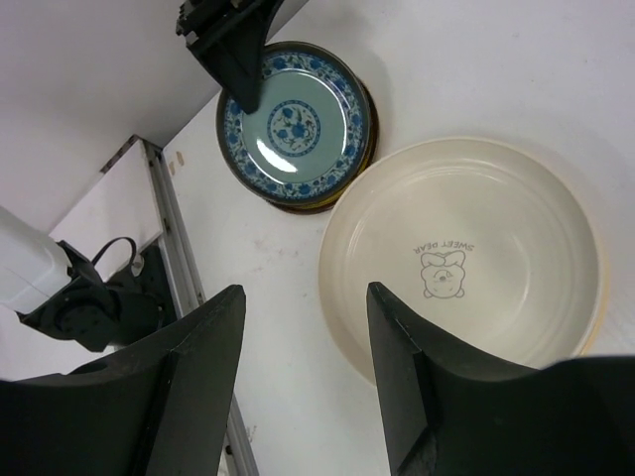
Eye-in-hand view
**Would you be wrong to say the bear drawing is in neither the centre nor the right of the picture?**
Yes.

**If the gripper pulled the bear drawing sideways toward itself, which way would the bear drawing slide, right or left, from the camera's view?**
Left.

